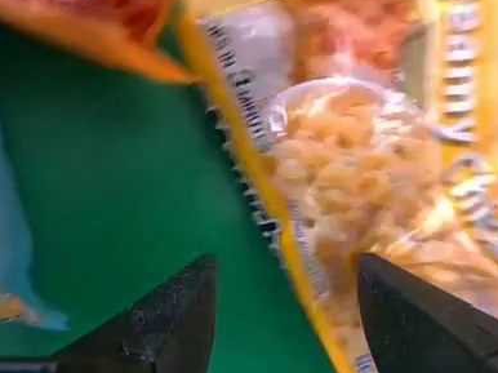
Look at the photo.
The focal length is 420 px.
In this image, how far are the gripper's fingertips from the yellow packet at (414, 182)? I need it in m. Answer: about 0.039 m
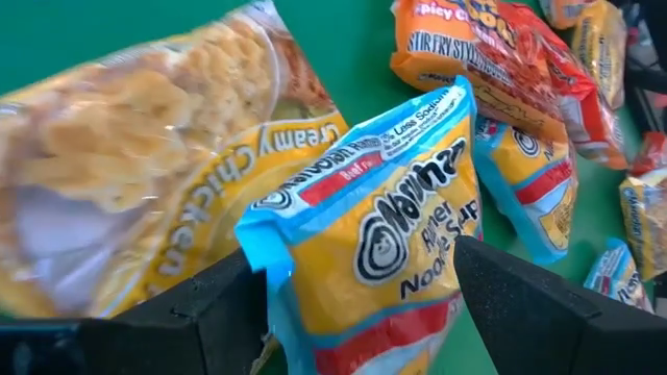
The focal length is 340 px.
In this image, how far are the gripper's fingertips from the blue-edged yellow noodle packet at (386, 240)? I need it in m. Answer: about 0.014 m
